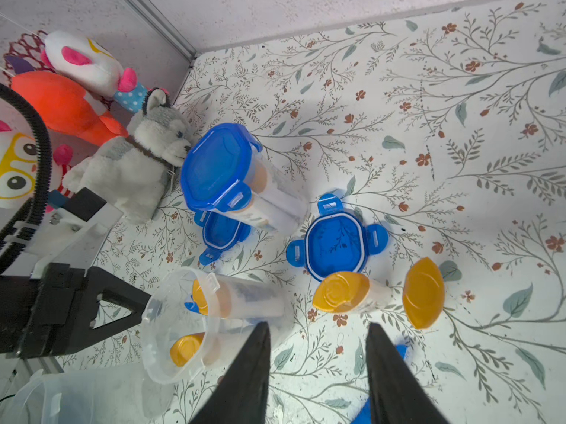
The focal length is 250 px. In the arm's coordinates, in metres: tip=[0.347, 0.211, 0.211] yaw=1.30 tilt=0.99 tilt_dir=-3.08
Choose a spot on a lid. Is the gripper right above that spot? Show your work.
Lid: pixel (215, 169)
Spot straight below the gripper: (404, 331)
Error right in the image ≈ -0.132 m
Error up in the image ≈ 0.129 m
Image right, in the arm's axes = (cos(yaw), sin(yaw)) = (cos(1.30), sin(1.30)) = (0.267, 0.964)
Image up, in the arm's axes = (-sin(yaw), cos(yaw)) = (-0.964, 0.267)
Move = error right × image right + error up × image up = -0.132 × (0.267, 0.964) + 0.129 × (-0.964, 0.267) = (-0.160, -0.093) m
Target = tip + move = (0.347, 0.211) + (-0.160, -0.093) = (0.187, 0.118) m
Length of the move = √((-0.160)² + (-0.093)²) = 0.185 m
Lined up (within 0.02 m)? 0.185 ≥ 0.02, so no
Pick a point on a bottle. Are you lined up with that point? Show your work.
Bottle: pixel (347, 292)
Spot straight below the gripper: (404, 331)
Error right in the image ≈ -0.016 m
Error up in the image ≈ 0.024 m
Image right, in the arm's axes = (cos(yaw), sin(yaw)) = (cos(1.30), sin(1.30)) = (0.267, 0.964)
Image up, in the arm's axes = (-sin(yaw), cos(yaw)) = (-0.964, 0.267)
Move = error right × image right + error up × image up = -0.016 × (0.267, 0.964) + 0.024 × (-0.964, 0.267) = (-0.027, -0.009) m
Target = tip + move = (0.347, 0.211) + (-0.027, -0.009) = (0.320, 0.202) m
Length of the move = √((-0.027)² + (-0.009)²) = 0.028 m
Lined up (within 0.02 m)? 0.028 ≥ 0.02, so no
